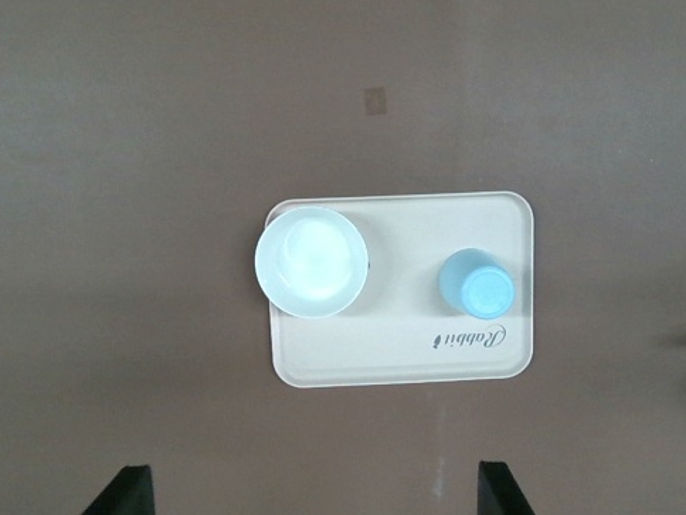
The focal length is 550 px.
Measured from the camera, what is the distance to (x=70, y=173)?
0.621 m

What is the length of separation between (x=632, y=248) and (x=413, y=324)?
273 mm

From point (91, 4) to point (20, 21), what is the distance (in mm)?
79

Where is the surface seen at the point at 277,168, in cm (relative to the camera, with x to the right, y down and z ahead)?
(-7.4, -10.0, 62.2)

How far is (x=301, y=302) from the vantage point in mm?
609

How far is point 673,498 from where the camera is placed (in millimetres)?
669

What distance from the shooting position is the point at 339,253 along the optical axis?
61.4 cm

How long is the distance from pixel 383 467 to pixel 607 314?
0.326 metres

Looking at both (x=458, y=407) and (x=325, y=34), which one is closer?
(x=325, y=34)

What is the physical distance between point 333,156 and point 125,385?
36.2cm

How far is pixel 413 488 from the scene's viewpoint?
0.665 m

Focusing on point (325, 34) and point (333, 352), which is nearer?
point (325, 34)

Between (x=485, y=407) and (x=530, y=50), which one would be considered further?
(x=485, y=407)

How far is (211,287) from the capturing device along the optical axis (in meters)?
0.636

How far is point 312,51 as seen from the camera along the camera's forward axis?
60.7 cm

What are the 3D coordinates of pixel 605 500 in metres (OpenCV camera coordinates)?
(0.328, 0.302, 0.669)

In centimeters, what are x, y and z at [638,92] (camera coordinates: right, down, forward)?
(33.5, -18.6, 61.5)

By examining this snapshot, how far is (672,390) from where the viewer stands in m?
0.655

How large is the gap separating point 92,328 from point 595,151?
61.6 centimetres

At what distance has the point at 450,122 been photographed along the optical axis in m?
0.617

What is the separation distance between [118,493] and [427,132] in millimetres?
545
